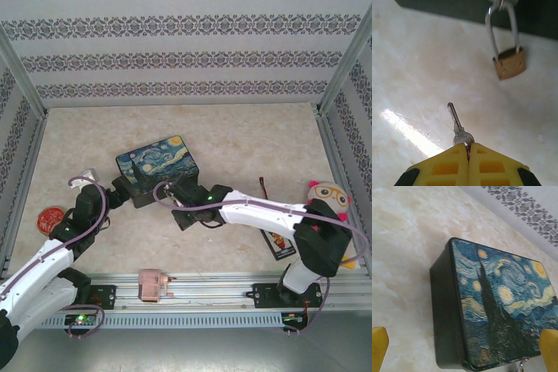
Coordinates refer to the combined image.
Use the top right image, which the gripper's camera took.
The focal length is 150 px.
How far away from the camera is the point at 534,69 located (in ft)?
0.538

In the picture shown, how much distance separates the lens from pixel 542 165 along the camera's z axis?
0.161 metres

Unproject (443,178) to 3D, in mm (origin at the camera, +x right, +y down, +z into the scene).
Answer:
(-8, 33, 58)

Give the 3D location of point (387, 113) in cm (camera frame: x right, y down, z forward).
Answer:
(-8.9, 2.4, 17.7)

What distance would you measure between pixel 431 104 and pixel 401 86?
0.041 m

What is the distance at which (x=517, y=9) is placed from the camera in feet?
0.407

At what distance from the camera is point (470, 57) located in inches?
6.70

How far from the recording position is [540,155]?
0.530ft

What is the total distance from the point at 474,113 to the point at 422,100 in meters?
0.061

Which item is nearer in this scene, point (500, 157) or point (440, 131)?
point (500, 157)

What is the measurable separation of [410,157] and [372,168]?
4.8 cm

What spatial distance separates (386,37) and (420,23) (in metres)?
0.043

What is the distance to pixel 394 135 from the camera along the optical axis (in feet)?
0.575

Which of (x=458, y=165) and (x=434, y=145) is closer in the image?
(x=458, y=165)

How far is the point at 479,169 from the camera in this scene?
6.8cm

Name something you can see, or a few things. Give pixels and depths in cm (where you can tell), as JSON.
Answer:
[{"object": "small grey key", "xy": [457, 126]}, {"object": "brass padlock", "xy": [509, 64], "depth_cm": 14.6}, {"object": "dark blue starry-night box", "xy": [543, 17], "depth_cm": 12.5}]

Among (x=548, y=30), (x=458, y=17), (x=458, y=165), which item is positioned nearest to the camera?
(x=458, y=165)

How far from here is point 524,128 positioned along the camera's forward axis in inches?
6.44
